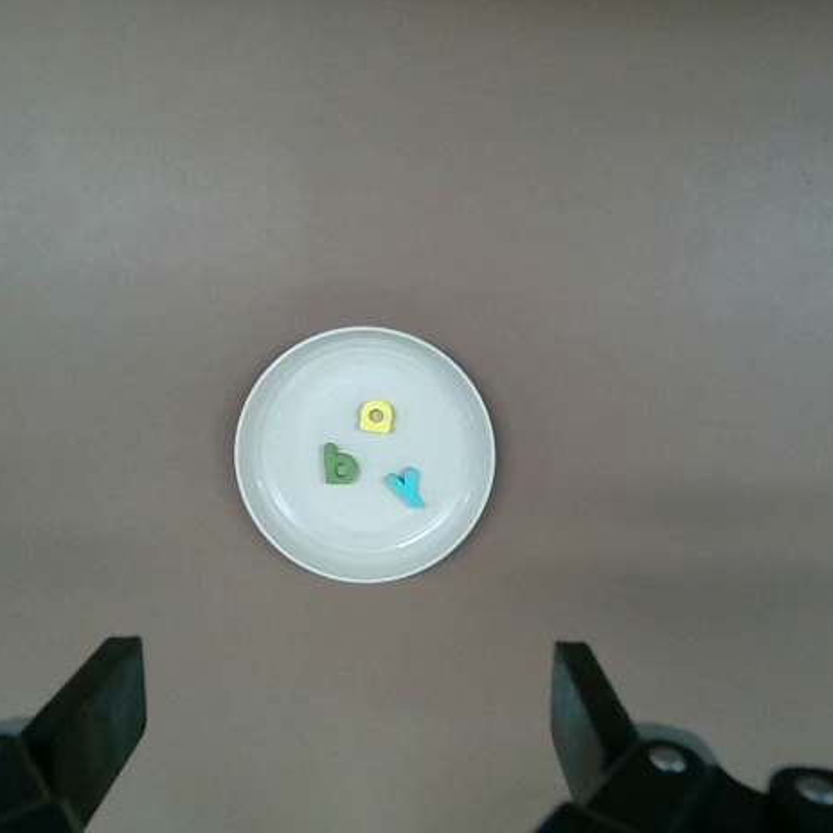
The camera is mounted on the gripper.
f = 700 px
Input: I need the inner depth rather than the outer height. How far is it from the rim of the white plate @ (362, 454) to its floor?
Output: 2cm
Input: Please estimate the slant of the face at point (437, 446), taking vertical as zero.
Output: 86 deg
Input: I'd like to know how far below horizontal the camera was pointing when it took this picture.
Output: 82 deg
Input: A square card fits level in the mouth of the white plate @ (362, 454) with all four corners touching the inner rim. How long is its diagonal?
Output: 19cm
